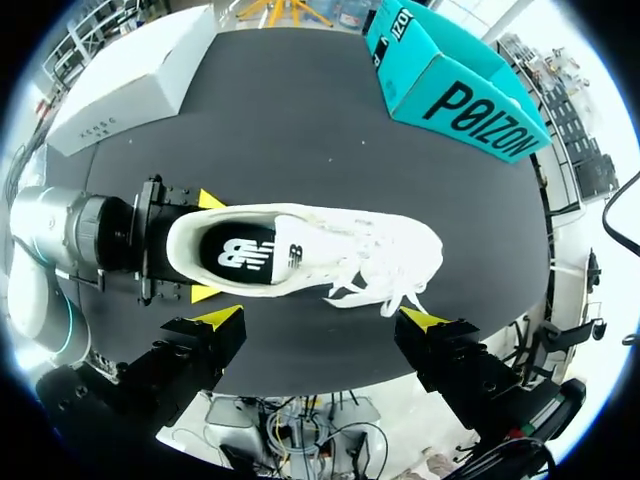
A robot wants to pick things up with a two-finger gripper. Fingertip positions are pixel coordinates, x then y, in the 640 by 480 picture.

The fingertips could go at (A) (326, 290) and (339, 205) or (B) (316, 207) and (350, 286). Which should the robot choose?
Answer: A

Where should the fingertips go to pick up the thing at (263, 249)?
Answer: [[321, 289], [343, 206]]

